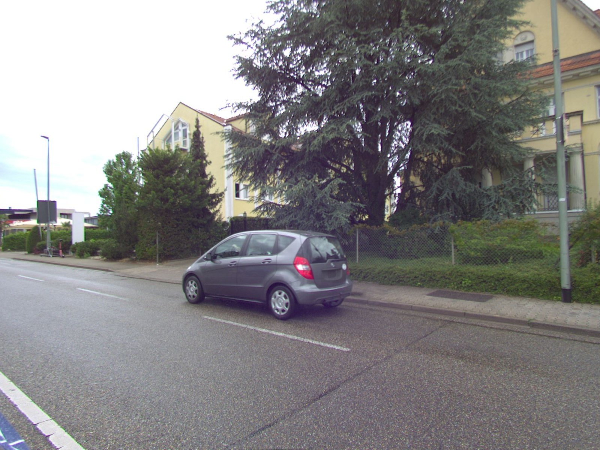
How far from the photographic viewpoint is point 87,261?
868 inches

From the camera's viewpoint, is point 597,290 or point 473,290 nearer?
point 597,290

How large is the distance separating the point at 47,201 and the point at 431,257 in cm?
2777

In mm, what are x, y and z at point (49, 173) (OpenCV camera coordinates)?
(-19087, -3790, 27616)

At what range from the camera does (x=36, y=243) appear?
1197 inches

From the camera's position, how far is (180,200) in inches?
736

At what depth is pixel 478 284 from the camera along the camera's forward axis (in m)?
8.93

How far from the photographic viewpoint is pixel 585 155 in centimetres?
1870

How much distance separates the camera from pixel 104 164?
148 feet

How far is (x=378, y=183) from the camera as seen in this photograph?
16.3m

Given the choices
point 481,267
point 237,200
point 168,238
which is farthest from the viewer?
point 237,200

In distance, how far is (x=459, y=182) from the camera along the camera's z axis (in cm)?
1230

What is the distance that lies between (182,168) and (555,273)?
55.4 feet

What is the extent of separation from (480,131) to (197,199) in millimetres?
14637

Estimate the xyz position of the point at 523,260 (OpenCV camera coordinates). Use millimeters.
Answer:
(5614, 859, 9698)

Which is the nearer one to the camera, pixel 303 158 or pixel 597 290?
pixel 597 290

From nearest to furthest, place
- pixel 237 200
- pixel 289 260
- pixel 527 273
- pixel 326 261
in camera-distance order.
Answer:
pixel 326 261 → pixel 289 260 → pixel 527 273 → pixel 237 200

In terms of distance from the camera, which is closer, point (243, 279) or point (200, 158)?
point (243, 279)

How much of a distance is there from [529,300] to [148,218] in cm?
1607

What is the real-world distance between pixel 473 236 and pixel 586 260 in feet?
8.92

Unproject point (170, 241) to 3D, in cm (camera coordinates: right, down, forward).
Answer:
(-650, 81, 1849)

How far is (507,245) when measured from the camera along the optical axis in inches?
382

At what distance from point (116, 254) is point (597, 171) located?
974 inches
